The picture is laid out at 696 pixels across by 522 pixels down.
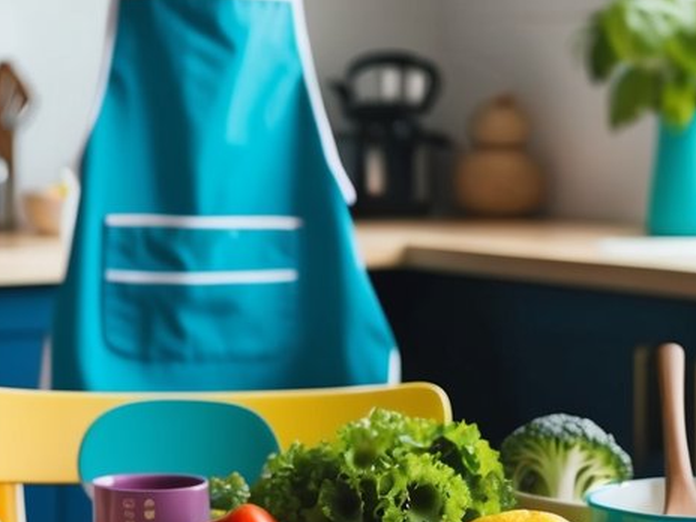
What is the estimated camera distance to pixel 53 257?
3281mm

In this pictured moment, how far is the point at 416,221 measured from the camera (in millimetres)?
4130

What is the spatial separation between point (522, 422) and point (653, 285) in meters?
0.42

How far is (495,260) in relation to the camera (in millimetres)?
3350

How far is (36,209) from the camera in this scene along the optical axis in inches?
144

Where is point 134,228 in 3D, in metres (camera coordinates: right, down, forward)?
(-0.29, -0.04, 2.73)

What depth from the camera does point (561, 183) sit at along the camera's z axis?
13.7ft

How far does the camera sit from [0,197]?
3.84 metres

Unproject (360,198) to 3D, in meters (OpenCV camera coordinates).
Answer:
(0.03, -0.12, 4.09)

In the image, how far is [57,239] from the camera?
355 centimetres

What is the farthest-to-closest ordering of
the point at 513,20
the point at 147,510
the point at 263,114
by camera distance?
1. the point at 513,20
2. the point at 263,114
3. the point at 147,510

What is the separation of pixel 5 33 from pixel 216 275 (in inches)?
55.6

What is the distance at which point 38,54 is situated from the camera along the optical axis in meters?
4.01

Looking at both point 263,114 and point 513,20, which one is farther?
point 513,20

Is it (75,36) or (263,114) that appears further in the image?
(75,36)

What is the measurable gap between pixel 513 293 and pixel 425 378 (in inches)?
13.3

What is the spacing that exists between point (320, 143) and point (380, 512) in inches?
57.0

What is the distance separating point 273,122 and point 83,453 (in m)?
0.94

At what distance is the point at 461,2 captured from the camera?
443 centimetres

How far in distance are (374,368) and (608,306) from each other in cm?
56

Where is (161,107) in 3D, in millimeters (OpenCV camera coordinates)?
(-253, -208, 2748)

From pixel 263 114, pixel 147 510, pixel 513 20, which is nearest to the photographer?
pixel 147 510

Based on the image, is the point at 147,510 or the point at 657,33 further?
the point at 657,33
